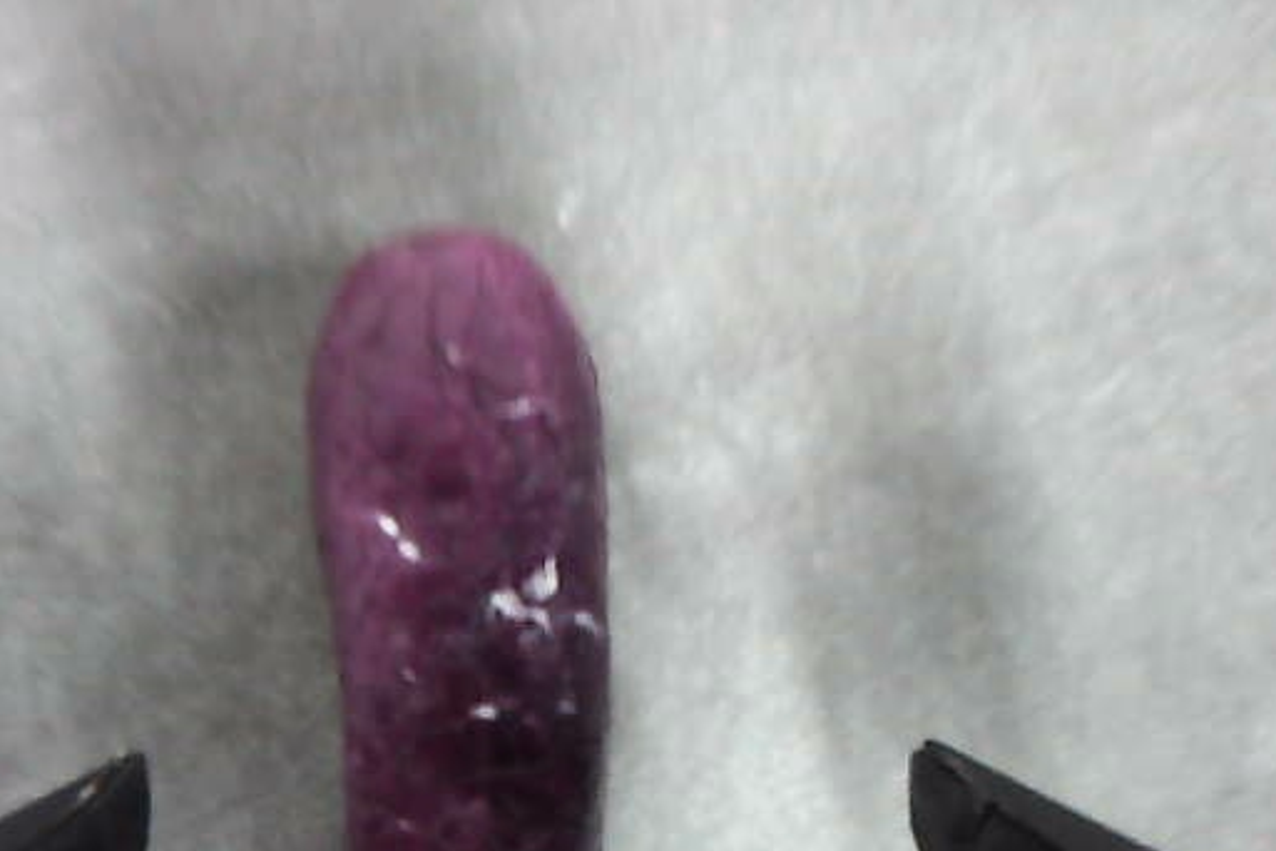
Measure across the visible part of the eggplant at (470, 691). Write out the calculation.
Physical size ≈ 3.4 cm
Edge pixels: (342, 698), (608, 685)
Apparent size = √((608 - 342)² + (698 - 685)²) = 266 px
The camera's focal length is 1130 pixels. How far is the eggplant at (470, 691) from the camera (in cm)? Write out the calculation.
Depth = focal length · physical size / apparent size = 1130 · 3.4 / 266 = 14.4 cm
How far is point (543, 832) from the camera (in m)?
0.14
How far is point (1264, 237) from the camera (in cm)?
18.7
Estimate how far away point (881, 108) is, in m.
0.19
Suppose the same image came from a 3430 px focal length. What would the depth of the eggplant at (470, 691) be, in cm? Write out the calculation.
Depth = focal length · physical size / apparent size = 3430 · 3.4 / 266 = 43.8 cm
